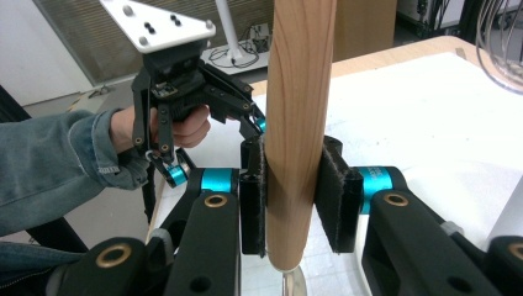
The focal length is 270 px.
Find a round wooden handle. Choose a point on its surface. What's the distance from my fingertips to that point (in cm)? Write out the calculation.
Where the fingertips would meet: pixel (282, 167), depth ≈ 11.2 cm
Round wooden handle: pixel (299, 79), depth ≈ 7.4 cm
Forward = object depth − fingertip depth = 7.4 − 11.2 = -3.8 cm
Right of the fingertips ≈ 0.2 cm
Down from the fingertips ≈ -2.7 cm
Straight-line distance = √(forward² + right² + down²) = √((-3.8)² + 0.2² + (-2.7)²) = 4.7 cm
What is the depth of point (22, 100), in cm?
257.8
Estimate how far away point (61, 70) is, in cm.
245.1
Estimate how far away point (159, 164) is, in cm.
22.1
